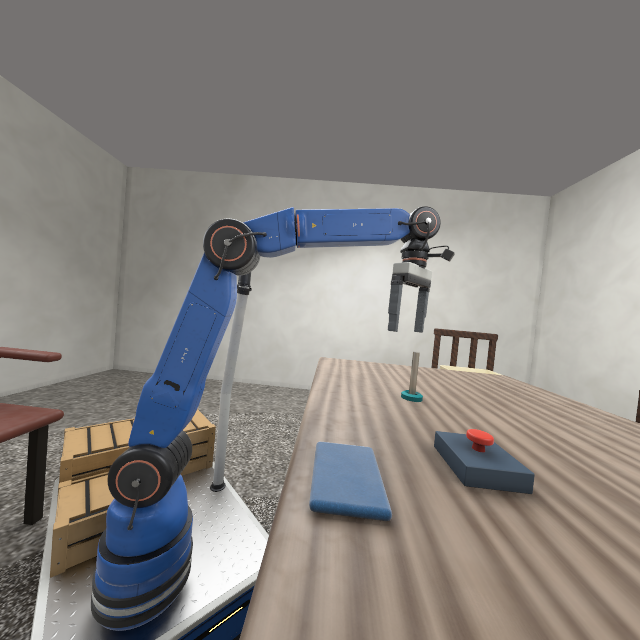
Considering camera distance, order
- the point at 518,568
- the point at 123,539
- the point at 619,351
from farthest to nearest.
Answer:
the point at 619,351, the point at 123,539, the point at 518,568

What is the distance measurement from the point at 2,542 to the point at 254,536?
106.2 centimetres

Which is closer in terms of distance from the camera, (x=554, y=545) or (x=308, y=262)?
(x=554, y=545)

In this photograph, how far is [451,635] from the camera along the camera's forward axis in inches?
8.73

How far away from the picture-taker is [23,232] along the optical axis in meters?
2.377

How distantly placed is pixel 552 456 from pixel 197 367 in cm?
81.7

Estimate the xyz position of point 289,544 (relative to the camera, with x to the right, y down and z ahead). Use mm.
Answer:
(-34, 253, 294)

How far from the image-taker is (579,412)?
0.910m

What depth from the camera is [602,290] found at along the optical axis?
2484 mm

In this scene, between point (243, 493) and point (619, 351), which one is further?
point (619, 351)

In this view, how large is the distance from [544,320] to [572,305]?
382 mm

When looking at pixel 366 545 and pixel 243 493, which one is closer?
pixel 366 545

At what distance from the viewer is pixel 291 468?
0.438 m

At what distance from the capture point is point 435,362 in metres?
2.303

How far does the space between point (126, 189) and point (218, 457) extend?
12.984ft

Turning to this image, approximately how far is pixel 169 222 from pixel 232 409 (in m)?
2.599

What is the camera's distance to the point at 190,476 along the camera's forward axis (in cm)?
110.6

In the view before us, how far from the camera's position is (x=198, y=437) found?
1130 mm

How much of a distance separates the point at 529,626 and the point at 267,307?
130.42 inches

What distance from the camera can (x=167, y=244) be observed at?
11.285ft

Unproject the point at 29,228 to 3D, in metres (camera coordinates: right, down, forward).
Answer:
(-2.702, -0.851, 2.420)

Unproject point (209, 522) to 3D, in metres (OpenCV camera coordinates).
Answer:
(-0.375, 0.688, 0.884)

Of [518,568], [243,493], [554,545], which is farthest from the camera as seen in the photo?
[243,493]
